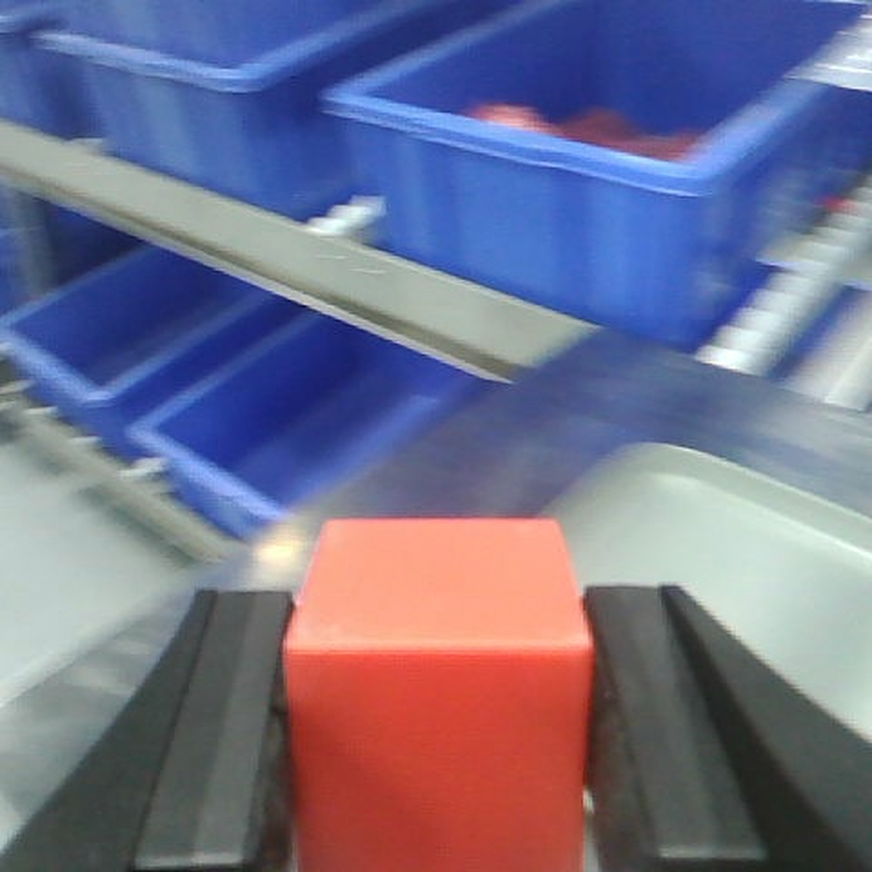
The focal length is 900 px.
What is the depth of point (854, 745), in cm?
7.9
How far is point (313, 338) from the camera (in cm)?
144.1
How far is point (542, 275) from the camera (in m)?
0.722
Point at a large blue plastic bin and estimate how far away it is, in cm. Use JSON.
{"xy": [324, 398], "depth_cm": 149.5}
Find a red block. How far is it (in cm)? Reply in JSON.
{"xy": [442, 645], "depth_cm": 9.7}
